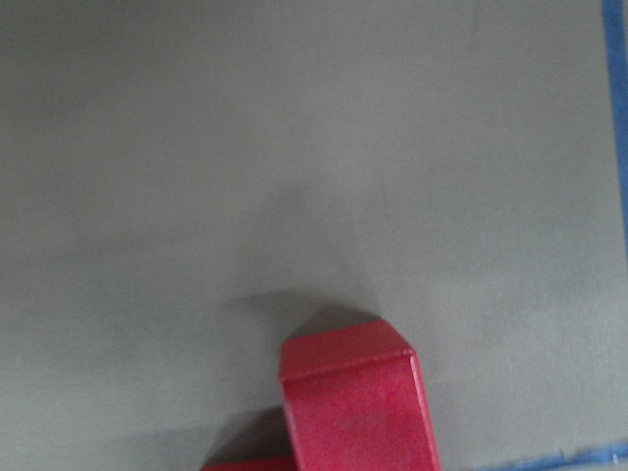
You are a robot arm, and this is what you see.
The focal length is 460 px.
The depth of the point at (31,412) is 20.3 cm.
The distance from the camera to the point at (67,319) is 20.2 cm.
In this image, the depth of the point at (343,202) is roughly 20.6 cm.
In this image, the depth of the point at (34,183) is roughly 19.9 cm.
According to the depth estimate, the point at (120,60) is 19.9 cm from the camera.
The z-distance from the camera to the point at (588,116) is 21.1 cm.
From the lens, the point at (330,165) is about 20.5 cm away.
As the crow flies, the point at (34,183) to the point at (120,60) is 6.6 cm.
